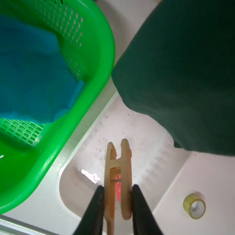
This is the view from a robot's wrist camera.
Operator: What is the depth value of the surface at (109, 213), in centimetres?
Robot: 6.7 centimetres.
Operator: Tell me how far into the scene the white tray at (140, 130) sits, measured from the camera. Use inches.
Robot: Roughly 10.8 inches from the viewpoint.
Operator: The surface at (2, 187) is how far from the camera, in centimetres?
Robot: 17.1 centimetres or so.
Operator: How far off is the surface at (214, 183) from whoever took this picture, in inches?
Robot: It's roughly 12.5 inches from the lens.
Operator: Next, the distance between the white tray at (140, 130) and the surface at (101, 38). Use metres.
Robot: 0.173 metres
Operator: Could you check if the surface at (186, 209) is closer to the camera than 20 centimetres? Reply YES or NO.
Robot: NO
